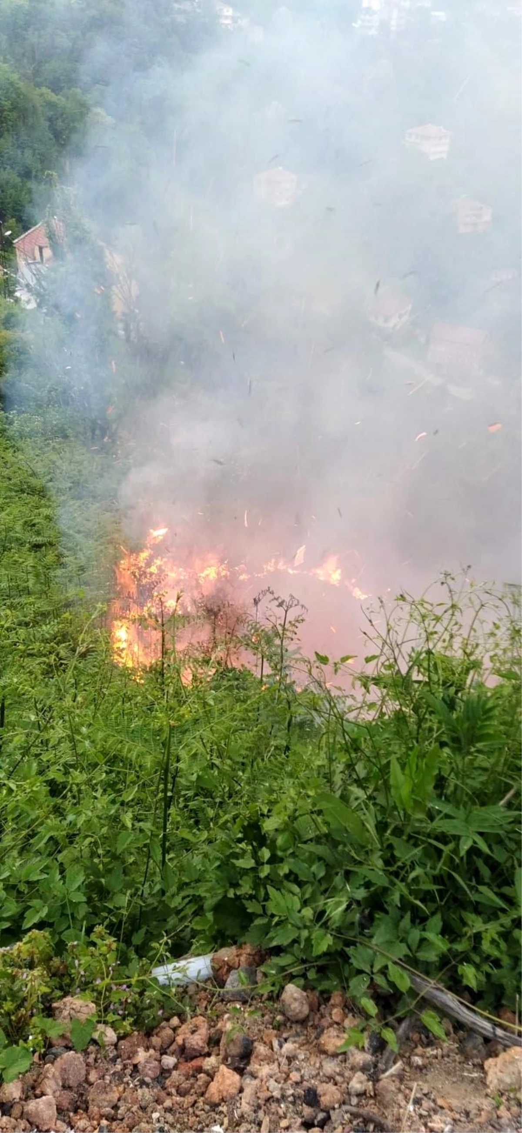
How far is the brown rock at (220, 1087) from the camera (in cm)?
121.2
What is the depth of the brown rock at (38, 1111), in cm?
116.7
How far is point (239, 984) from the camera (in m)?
1.416
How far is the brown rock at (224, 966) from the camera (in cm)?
147.4
